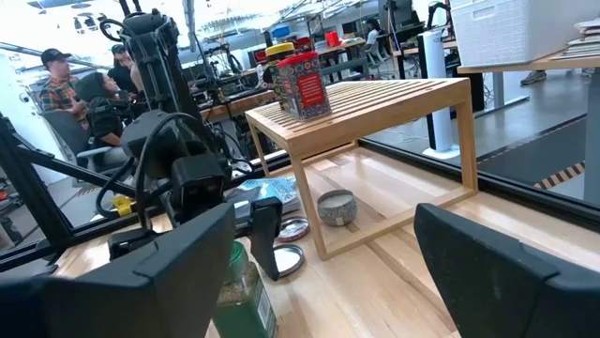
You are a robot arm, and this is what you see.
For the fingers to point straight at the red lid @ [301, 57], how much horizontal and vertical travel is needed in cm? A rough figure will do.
left 1; up 5
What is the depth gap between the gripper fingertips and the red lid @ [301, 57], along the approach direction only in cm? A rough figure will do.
30
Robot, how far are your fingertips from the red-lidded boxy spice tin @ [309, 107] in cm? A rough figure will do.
30
